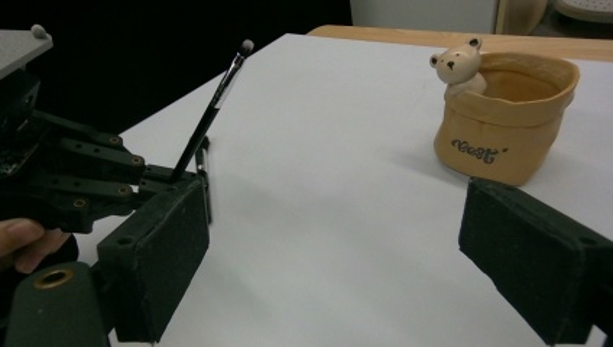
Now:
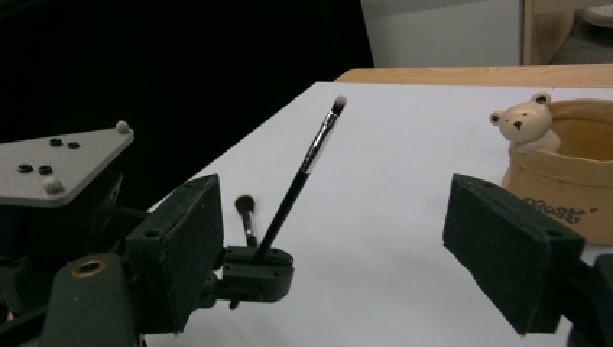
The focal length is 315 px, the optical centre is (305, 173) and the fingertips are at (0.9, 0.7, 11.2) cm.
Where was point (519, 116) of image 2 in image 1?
[453, 57]
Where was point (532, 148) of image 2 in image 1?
[461, 89]
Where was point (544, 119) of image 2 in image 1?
[473, 60]
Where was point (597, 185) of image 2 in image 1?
[509, 125]
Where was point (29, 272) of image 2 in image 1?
out of view
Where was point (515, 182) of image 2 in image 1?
[447, 125]
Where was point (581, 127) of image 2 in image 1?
[511, 80]
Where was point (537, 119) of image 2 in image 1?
[467, 60]
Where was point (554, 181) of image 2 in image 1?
[477, 122]
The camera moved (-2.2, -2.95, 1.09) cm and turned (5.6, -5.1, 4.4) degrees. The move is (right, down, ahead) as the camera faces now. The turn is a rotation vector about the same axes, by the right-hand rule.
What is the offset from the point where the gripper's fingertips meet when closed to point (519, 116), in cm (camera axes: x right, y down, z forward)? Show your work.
In image 1: (453, 57)
Lens distortion: small
Corrected for the turn = (453, 57) rotated by (-5.6, 5.1, -4.4) degrees = (475, 74)
Disparity in x = 475 - 519 = -44 px
Pixels from centre = 475 - 305 = 170 px
Depth = (focal length * move right - pixels from centre * move ahead) / disparity = (315 * (-2.2) - 170 * 1.09) / (-44) = (-693 - 185.3) / (-44) = -878.3 / (-44) = 20.0 cm
Right of the camera = (x - centre x) * depth / focal length = (519 - 305) * 20.0 / 315 = 13.6 cm
Down from the camera = (y - centre y) * depth / focal length = (116 - 173) * 20.0 / 315 = -3.6 cm
Offset = (right, down, depth) - fingertips = (13.6, -3.6, 20.0) - (0.9, 0.7, 11.2) = (12.7, -4.3, 8.8) cm
Between the fingers? no
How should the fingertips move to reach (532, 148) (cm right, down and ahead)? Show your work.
In image 1: (461, 89)
Lens distortion: small
Corrected for the turn = (461, 89) rotated by (-5.6, 5.1, -4.4) degrees = (487, 105)
Disparity in x = 487 - 532 = -45 px
Pixels from centre = 487 - 305 = 182 px
Depth = (focal length * move right - pixels from centre * move ahead) / disparity = (315 * (-2.2) - 182 * 1.09) / (-45) = (-693 - 198.38) / (-45) = -891.38 / (-45) = 19.8 cm
Right of the camera = (x - centre x) * depth / focal length = (532 - 305) * 19.8 / 315 = 14.3 cm
Down from the camera = (y - centre y) * depth / focal length = (148 - 173) * 19.8 / 315 = -1.6 cm
Offset = (right, down, depth) - fingertips = (14.3, -1.6, 19.8) - (0.9, 0.7, 11.2) = (13.4, -2.3, 8.6) cm
Between the fingers? no
